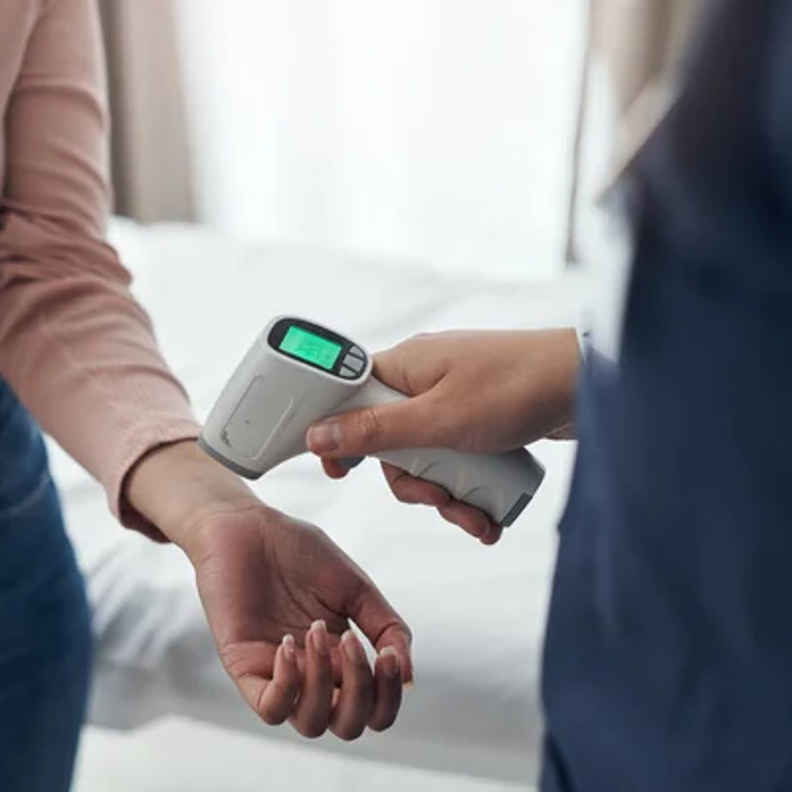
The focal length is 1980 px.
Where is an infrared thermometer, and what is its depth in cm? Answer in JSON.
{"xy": [331, 389], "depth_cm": 102.6}
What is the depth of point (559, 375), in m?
0.971
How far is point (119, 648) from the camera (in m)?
1.424
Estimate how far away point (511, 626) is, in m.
1.363
